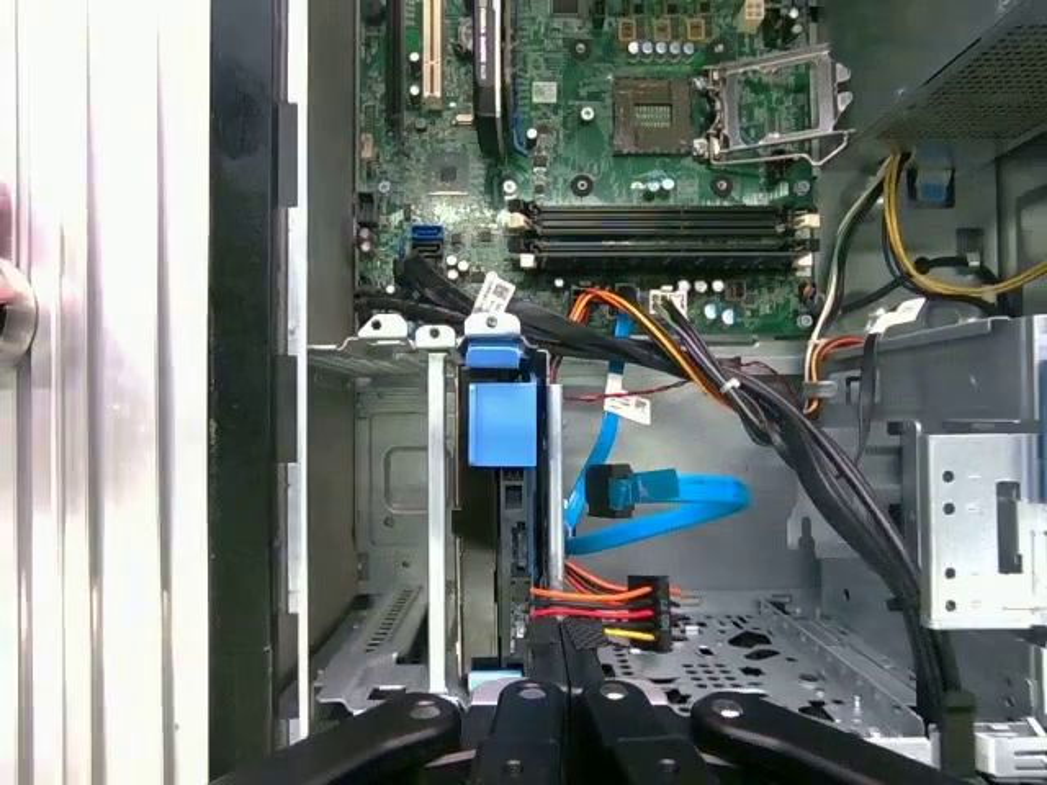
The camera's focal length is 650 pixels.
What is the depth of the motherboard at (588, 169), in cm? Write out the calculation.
Actual size: about 24.5 cm
Edges: (357, 169), (815, 169)
Size in pixels = 815 - 357 = 458 px
Depth = focal length * actual size / size in pixels = 650 * 24.5 / 458 = 34.8 cm
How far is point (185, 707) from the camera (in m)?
0.36
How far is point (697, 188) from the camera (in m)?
0.35
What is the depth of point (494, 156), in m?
0.32
